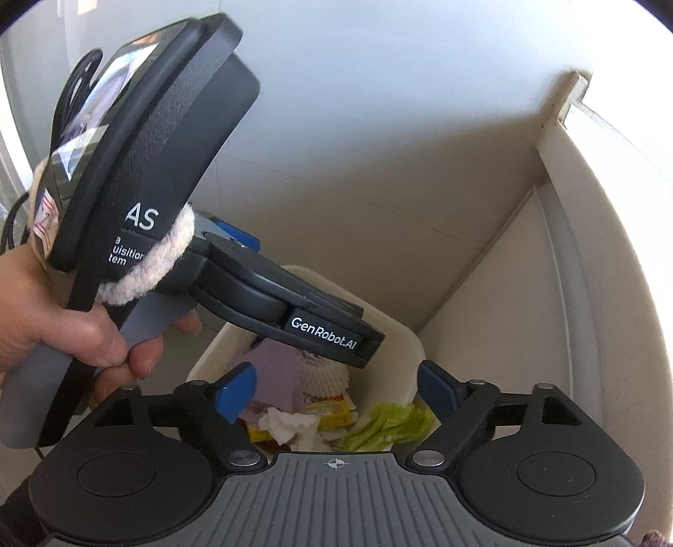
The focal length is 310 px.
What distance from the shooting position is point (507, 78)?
7.48 inches

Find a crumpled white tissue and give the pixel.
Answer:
(288, 425)

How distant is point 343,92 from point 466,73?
0.119 metres

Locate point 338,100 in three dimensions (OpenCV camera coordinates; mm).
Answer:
(1, -185, 268)

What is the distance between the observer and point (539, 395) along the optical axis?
0.074 m

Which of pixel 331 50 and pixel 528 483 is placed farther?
pixel 331 50

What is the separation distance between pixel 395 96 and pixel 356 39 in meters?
0.067

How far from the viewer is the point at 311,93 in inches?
10.60

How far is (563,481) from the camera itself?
0.126 feet

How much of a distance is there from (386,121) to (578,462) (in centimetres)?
30.3

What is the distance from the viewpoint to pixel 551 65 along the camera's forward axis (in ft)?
0.529

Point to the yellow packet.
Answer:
[328,408]

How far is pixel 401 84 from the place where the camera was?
234 millimetres

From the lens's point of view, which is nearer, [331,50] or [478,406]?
[478,406]

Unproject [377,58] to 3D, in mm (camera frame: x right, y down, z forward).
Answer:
(36, -204, 221)

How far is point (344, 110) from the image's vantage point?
27.6cm

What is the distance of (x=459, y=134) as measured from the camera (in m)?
0.255

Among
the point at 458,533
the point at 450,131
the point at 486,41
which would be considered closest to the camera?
the point at 458,533

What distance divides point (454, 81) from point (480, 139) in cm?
6.3
